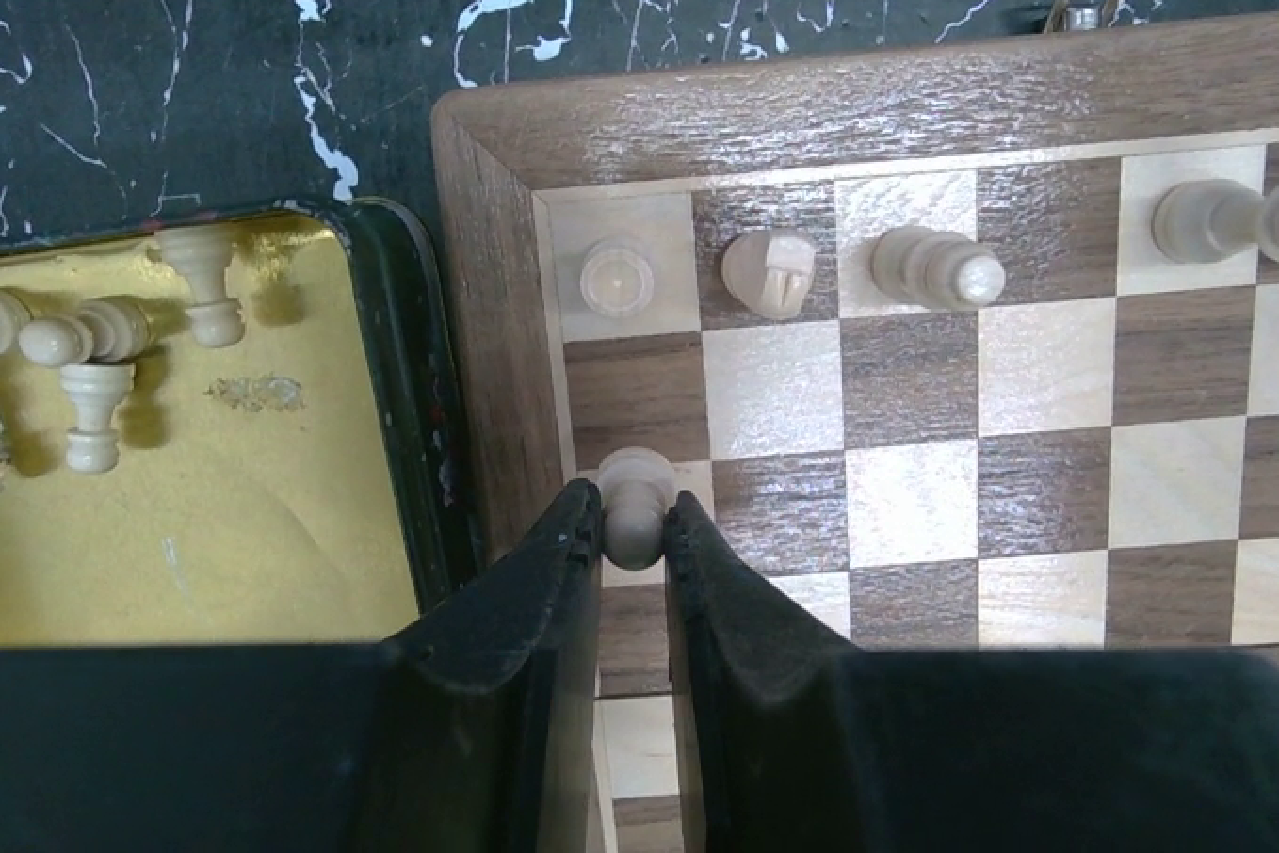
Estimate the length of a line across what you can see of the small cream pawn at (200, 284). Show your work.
Actual span ≈ 2.7 cm
Endpoints: (194, 226), (207, 347)
Span in the image = √((207 − 194)² + (347 − 226)²) = 122 px
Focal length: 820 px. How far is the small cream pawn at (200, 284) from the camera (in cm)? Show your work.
Distance = focal length × actual span / span in the image = 820 × 2.7 / 122 = 18.1 cm
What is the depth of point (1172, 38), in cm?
16.6
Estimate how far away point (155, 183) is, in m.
0.197
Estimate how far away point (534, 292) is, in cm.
17.8
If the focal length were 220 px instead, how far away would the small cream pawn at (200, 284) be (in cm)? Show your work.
Distance = focal length × actual span / span in the image = 220 × 2.7 / 122 = 4.9 cm
